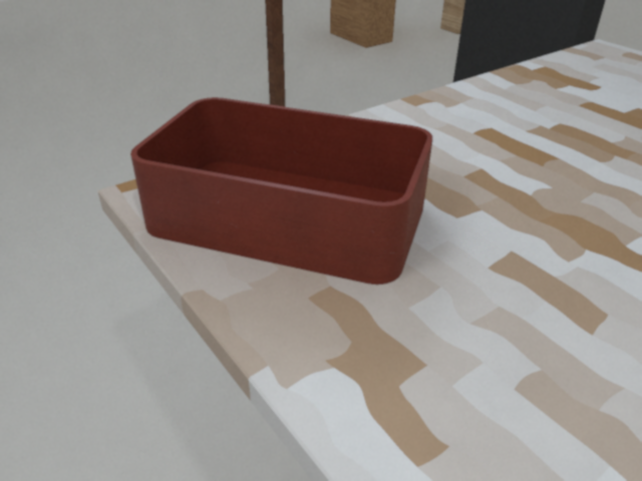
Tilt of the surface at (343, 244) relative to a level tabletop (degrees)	90
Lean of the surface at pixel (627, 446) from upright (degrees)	90
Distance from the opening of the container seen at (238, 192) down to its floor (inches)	3
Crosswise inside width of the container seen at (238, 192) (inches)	6
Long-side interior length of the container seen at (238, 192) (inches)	10
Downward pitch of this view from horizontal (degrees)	36
